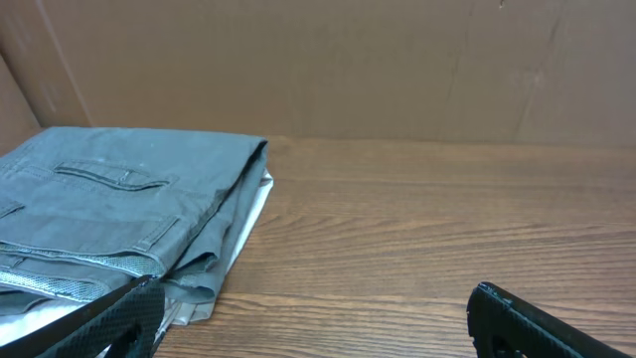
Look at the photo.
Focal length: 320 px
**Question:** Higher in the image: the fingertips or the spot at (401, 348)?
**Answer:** the fingertips

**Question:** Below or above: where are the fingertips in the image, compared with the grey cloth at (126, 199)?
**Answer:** below

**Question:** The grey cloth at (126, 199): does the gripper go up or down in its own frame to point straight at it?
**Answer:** down

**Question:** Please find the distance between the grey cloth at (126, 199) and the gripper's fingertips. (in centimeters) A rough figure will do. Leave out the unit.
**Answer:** 28

